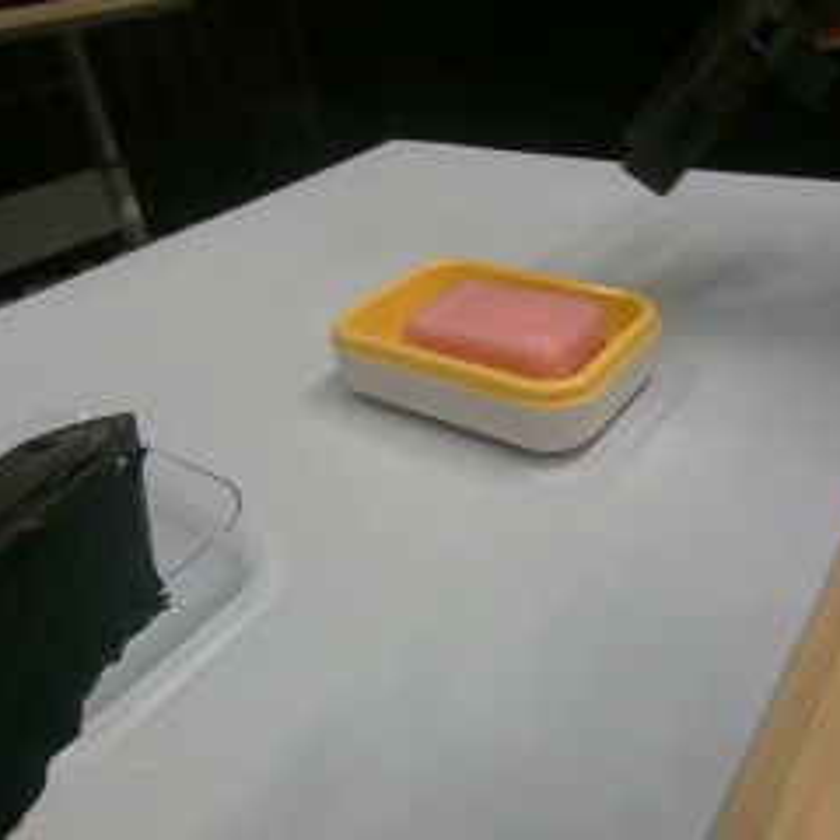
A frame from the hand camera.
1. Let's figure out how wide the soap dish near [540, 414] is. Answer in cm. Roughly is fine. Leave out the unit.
14
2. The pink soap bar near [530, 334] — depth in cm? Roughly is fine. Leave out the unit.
31
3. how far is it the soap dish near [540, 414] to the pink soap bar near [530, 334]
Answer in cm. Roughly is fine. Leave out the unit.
4
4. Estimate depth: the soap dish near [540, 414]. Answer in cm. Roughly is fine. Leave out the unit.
29
